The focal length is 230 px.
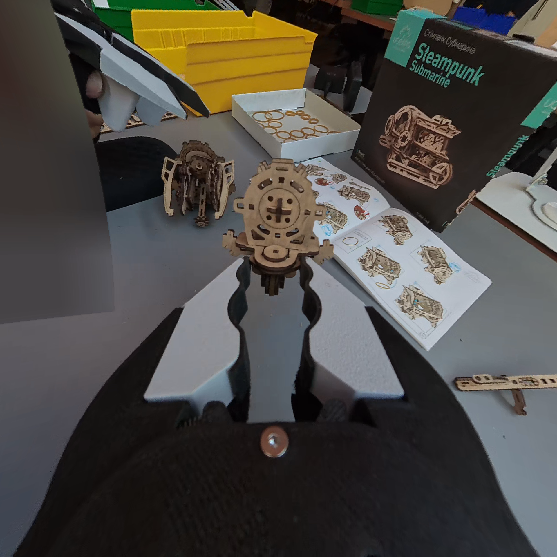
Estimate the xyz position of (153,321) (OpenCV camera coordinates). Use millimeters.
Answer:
(-112, 38, 208)

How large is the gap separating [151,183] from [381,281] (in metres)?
0.299

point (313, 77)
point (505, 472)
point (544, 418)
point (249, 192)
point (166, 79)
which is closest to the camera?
point (249, 192)

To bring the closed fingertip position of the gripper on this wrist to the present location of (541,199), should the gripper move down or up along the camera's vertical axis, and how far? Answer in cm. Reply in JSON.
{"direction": "up", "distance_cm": 11.4}

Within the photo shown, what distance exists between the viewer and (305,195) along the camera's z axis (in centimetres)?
13.1

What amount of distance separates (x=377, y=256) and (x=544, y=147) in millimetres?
1268

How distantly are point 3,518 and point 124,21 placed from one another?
76.4 cm

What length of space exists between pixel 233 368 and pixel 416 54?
1.245 feet

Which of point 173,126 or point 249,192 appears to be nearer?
point 249,192

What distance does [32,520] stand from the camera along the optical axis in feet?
0.442

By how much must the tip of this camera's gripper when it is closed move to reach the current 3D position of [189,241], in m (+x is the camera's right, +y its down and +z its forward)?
(-0.099, -0.028, 0.111)

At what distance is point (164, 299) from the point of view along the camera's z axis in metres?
0.221

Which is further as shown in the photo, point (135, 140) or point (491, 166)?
point (135, 140)

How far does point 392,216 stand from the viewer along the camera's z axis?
0.313 m

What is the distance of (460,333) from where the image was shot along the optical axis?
233 mm

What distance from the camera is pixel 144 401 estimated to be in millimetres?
62

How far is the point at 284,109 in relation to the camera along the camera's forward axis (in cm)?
49.0

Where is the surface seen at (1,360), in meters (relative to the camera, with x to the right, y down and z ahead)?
(-0.212, 0.063, 0.179)

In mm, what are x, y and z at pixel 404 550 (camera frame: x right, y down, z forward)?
(20, 43, 37)

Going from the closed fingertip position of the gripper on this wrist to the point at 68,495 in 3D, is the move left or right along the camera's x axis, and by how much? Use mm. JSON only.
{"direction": "left", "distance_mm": 40}

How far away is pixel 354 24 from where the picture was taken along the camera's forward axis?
70.71 inches

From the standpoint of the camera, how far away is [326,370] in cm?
6.9

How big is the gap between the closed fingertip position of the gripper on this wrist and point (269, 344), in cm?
9.1

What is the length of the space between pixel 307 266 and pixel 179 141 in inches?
15.07

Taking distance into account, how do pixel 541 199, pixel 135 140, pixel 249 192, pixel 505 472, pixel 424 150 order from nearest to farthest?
pixel 249 192 < pixel 505 472 < pixel 424 150 < pixel 135 140 < pixel 541 199

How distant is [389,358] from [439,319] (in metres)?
0.212

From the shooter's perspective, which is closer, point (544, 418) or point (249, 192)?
point (249, 192)
